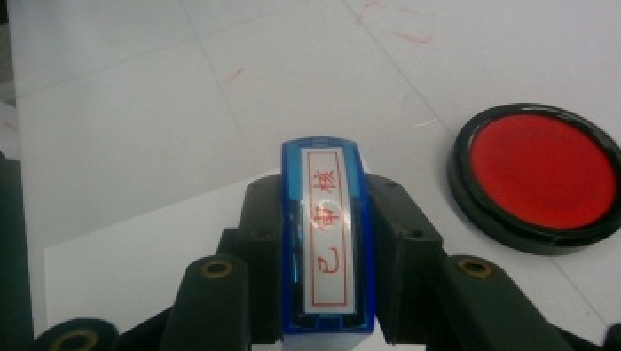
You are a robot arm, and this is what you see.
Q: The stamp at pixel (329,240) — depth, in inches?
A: 3 inches
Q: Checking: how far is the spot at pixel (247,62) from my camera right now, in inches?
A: 9 inches
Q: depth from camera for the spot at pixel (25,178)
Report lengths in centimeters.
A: 18 centimeters
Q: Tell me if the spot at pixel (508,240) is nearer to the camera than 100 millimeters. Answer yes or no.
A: No
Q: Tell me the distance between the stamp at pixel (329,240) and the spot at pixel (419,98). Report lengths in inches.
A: 5 inches
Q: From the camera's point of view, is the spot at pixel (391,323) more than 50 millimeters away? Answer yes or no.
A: Yes
